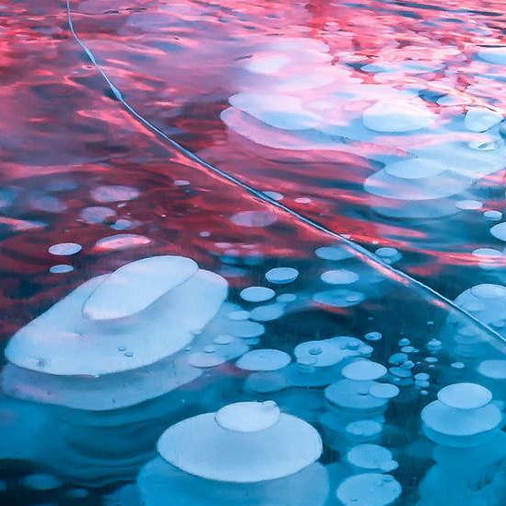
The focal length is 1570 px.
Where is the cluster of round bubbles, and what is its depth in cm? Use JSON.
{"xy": [111, 365], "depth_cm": 245.6}
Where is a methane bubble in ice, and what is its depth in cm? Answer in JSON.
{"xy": [122, 320], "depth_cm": 255.6}
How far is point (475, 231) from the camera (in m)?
2.86
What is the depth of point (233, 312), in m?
2.59
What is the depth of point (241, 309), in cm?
260.4
